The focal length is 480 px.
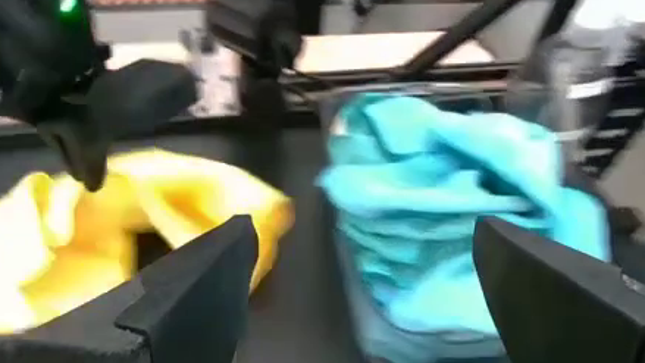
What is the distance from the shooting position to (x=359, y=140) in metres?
0.436

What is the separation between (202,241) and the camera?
0.295ft

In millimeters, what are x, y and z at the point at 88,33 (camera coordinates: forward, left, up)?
(292, 146, 93)

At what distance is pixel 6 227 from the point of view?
0.385 m

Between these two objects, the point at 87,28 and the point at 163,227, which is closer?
the point at 87,28

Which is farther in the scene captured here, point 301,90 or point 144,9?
point 144,9

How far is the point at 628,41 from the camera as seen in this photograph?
0.359m

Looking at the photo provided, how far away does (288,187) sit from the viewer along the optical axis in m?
0.516

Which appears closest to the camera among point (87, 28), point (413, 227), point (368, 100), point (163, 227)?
point (87, 28)

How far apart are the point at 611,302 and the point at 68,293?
39.9 centimetres

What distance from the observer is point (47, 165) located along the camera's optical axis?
504mm

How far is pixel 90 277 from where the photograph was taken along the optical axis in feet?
1.283

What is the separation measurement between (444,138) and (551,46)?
144mm

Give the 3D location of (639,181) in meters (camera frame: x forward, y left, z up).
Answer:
(1.674, -1.125, 0.000)

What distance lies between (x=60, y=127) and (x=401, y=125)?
0.881ft

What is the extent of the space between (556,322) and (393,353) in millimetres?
321

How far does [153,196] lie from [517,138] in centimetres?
29.3

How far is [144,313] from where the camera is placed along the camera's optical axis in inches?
2.52

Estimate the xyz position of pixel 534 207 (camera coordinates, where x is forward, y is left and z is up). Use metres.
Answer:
(0.327, -0.145, -0.018)

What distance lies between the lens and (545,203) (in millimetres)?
315

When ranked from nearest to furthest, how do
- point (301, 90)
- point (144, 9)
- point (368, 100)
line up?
point (368, 100)
point (301, 90)
point (144, 9)

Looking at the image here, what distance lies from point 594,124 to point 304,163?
293 mm

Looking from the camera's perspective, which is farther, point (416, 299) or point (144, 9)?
point (144, 9)
